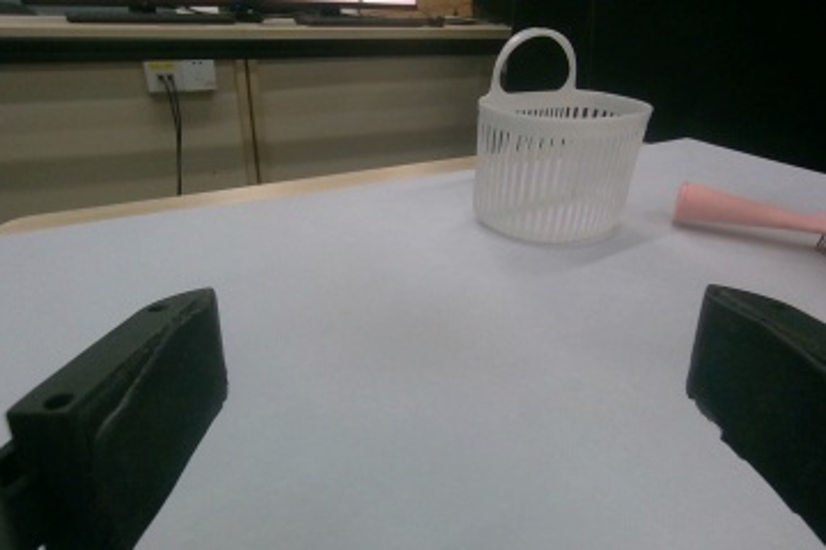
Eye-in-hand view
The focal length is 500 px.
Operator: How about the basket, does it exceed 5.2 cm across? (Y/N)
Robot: Y
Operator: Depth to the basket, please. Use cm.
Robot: around 32.7 cm
